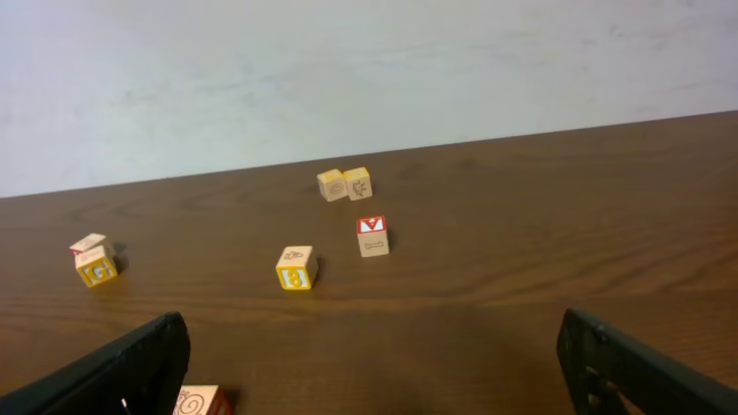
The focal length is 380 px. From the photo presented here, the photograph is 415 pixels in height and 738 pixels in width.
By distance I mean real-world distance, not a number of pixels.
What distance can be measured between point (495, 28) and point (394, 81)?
5.96 inches

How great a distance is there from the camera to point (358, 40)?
52.3cm

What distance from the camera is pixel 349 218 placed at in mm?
455

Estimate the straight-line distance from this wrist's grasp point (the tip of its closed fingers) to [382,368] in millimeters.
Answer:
199

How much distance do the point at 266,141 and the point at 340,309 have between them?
1.206 ft

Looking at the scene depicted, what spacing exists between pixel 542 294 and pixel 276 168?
1.461ft

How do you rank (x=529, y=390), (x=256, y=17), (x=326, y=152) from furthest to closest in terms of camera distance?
(x=326, y=152), (x=256, y=17), (x=529, y=390)

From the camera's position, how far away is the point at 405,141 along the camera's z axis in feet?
1.951

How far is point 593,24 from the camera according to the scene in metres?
0.495

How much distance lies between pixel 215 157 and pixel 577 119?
579 millimetres

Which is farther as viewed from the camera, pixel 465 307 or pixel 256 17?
pixel 256 17

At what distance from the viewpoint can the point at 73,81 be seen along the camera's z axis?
57.7 centimetres

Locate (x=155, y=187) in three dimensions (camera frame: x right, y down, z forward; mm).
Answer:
(-357, -32, 631)

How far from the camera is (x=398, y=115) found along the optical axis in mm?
574

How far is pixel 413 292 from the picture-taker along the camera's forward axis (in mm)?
336

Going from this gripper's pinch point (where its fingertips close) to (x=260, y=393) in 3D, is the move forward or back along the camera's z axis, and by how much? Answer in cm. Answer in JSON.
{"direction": "forward", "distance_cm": 17.6}

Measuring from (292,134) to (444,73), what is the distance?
0.824 ft

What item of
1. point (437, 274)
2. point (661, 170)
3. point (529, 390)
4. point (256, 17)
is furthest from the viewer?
point (256, 17)

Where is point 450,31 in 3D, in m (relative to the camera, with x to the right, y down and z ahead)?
(0.116, -0.239, 0.509)

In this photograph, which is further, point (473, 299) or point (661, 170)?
point (661, 170)

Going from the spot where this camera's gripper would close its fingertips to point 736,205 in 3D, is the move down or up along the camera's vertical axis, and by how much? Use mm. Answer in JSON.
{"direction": "up", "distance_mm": 35}

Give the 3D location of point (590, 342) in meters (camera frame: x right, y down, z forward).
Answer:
(0.050, 0.030, 0.082)

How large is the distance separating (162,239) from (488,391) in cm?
42.4

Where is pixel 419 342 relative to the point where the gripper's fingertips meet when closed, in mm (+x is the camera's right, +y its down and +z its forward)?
(42, 71, 194)

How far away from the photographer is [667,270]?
31.3cm

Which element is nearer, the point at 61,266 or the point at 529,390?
the point at 529,390

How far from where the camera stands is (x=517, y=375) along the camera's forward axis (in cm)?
25.3
